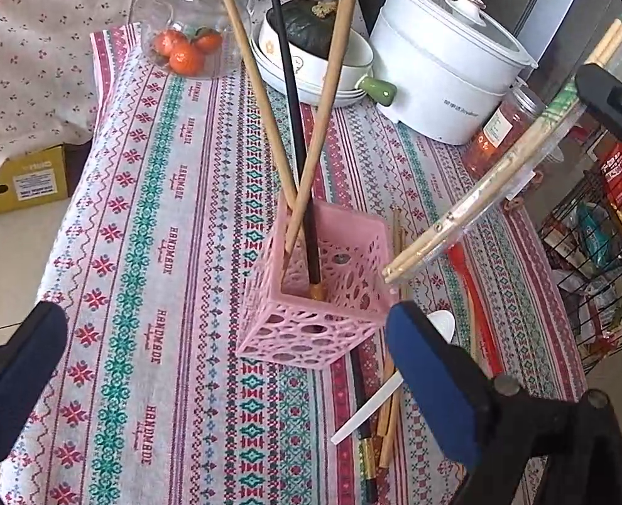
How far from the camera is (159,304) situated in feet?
0.853

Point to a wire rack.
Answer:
[619,254]

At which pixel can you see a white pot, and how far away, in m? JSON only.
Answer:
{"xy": [443, 78], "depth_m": 0.434}

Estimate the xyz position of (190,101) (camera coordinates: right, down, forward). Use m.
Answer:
(-0.128, -0.164, 0.382)

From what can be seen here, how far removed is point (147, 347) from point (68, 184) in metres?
0.477

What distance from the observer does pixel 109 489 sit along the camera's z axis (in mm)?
180

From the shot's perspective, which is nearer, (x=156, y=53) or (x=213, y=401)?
(x=213, y=401)

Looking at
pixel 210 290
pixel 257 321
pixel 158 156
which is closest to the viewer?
pixel 257 321

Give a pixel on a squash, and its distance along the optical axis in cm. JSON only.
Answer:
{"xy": [308, 29], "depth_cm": 39.0}

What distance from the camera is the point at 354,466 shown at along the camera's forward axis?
0.252 meters

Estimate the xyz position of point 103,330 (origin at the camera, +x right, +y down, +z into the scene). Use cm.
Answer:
(-13.7, 5.7, 23.1)

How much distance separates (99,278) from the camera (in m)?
0.249

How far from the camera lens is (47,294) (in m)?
0.225

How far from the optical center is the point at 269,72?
0.419 m

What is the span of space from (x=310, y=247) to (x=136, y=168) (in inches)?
7.00

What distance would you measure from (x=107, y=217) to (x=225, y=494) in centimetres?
22.5

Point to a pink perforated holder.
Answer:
(321, 289)

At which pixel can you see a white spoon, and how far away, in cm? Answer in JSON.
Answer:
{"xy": [374, 405], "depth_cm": 27.4}

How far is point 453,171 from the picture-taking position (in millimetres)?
509

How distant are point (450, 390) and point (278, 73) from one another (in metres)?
0.414

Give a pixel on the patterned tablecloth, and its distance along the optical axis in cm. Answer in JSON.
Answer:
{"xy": [180, 242], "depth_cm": 29.1}

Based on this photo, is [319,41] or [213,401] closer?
[213,401]

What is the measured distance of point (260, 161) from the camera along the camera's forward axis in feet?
1.223
